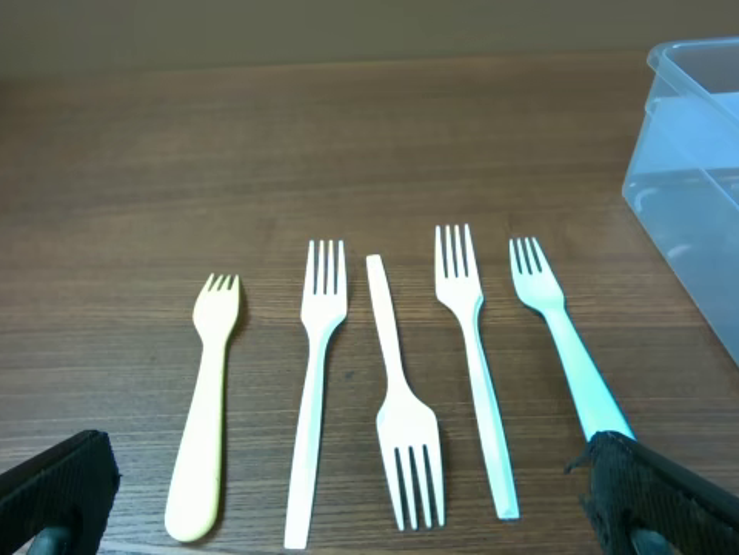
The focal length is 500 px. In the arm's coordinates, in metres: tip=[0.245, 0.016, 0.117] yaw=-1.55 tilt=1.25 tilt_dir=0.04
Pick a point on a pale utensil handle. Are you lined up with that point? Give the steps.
Pale utensil handle: at (598, 410)
Where the gripper would land if lowered straight down: below the image
Gap right in the image: about 0.109 m
Gap up in the image: about 0.080 m
Image right, in the arm's axes = (cos(yaw), sin(yaw)) = (cos(-1.55), sin(-1.55)) = (0.021, -1.000)
Image up, in the arm's axes = (-sin(yaw), cos(yaw)) = (1.000, 0.021)
Move = gap right * image right + gap up * image up = 0.109 * (0.021, -1.000) + 0.080 * (1.000, 0.021) = (0.082, -0.107) m
Target = tip + move = (0.245, 0.016) + (0.082, -0.107) = (0.327, -0.091) m
Length of the move = sqrt(0.082^2 + (-0.107)^2) = 0.135 m
Lined up (within 0.02 m)? 0.135 >= 0.02, so no
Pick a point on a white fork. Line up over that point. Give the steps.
White fork: at (458, 279)
Where the gripper would land if lowered straight down: below the image
Gap right in the image: about 0.055 m
Gap up in the image: about 0.173 m
Image right, in the arm's axes = (cos(yaw), sin(yaw)) = (cos(-1.55), sin(-1.55)) = (0.021, -1.000)
Image up, in the arm's axes = (-sin(yaw), cos(yaw)) = (1.000, 0.021)
Move = gap right * image right + gap up * image up = 0.055 * (0.021, -1.000) + 0.173 * (1.000, 0.021) = (0.174, -0.051) m
Target = tip + move = (0.245, 0.016) + (0.174, -0.051) = (0.419, -0.035) m
Length of the move = sqrt(0.174^2 + (-0.051)^2) = 0.181 m
Lined up before moving (within 0.02 m)? 0.181 >= 0.02, so no
